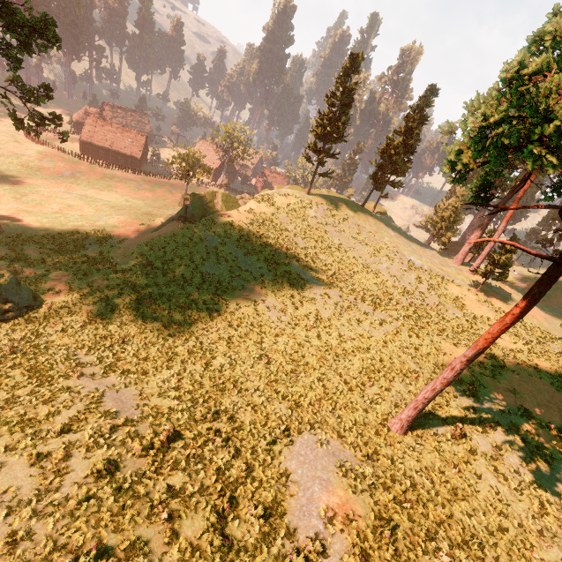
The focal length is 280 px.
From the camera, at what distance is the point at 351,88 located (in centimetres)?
3241

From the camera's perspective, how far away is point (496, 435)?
14.4 m

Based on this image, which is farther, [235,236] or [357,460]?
[235,236]

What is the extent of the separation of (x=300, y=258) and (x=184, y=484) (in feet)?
75.6

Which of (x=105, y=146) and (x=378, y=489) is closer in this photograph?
(x=378, y=489)

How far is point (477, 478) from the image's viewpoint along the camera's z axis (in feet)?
40.9

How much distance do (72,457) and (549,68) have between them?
1871 cm

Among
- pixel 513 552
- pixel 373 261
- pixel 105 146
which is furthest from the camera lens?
pixel 105 146

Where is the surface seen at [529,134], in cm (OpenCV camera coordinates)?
(813, -478, 922)

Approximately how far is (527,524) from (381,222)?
36718 millimetres

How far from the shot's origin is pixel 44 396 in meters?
12.6

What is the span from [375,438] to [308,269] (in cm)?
1729

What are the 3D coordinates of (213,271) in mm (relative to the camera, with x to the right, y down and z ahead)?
(-5884, -857, 24788)

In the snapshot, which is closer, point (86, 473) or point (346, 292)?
point (86, 473)

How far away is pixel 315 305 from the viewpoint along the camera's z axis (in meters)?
22.4

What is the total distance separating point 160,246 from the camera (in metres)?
27.2

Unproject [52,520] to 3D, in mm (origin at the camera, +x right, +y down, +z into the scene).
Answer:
(-6287, 6603, 7773)

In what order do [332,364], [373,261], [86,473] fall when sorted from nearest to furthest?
[86,473]
[332,364]
[373,261]

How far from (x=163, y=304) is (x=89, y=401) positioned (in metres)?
9.55

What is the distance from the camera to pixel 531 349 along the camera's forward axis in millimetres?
23491

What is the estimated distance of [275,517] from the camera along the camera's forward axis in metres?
9.49

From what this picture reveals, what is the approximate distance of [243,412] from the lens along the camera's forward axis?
554 inches

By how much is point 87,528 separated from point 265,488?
543 centimetres
